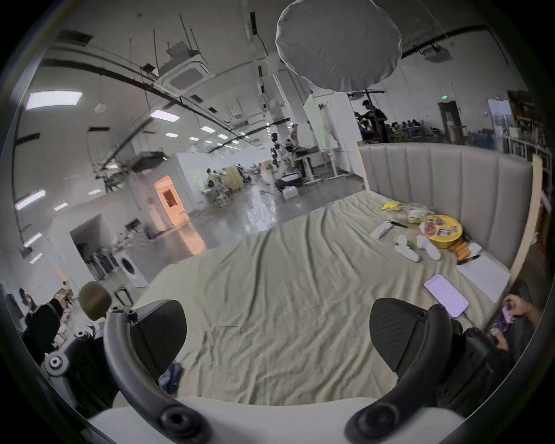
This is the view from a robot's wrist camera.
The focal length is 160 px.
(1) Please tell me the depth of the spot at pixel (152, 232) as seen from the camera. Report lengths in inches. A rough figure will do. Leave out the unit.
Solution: 238
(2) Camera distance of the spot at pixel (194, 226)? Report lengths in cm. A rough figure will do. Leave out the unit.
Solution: 495
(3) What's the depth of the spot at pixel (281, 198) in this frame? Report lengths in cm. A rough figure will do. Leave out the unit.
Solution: 391
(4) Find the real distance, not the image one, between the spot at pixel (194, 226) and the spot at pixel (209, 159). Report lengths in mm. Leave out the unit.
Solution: 3599
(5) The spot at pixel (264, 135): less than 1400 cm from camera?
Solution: yes
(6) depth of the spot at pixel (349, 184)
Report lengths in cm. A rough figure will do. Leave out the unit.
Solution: 293
